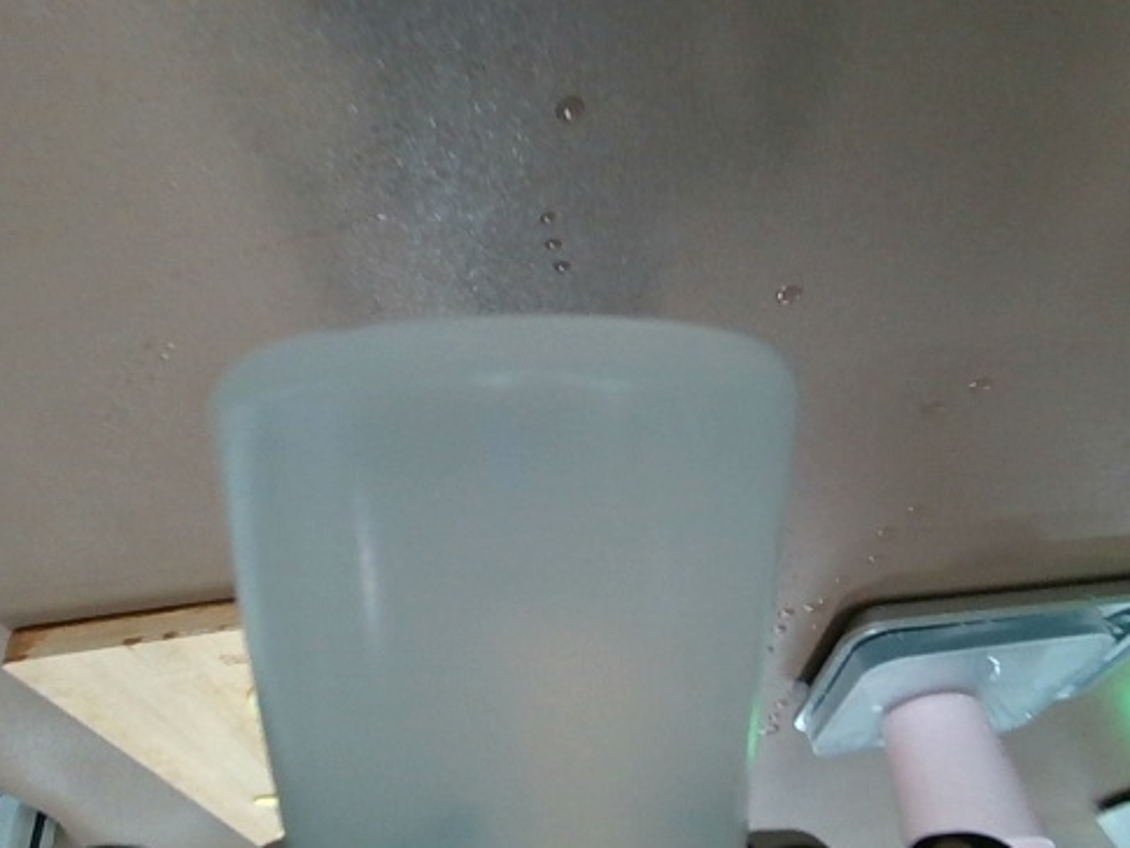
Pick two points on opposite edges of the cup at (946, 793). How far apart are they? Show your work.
Real span ≈ 6.7 cm
Edge pixels: (899, 816), (1012, 762)
Span in the image = √((1012 − 899)² + (816 − 762)²) = 125 px
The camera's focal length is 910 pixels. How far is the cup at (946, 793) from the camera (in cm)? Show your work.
Depth = focal length × real span ÷ span in the image = 910 × 6.7 ÷ 125 = 48.8 cm
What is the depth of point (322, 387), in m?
0.088
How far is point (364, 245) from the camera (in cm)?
25.2
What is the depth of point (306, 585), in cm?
9.0
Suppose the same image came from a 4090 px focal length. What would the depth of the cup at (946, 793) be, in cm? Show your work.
Depth = focal length × real span ÷ span in the image = 4090 × 6.7 ÷ 125 = 219.2 cm
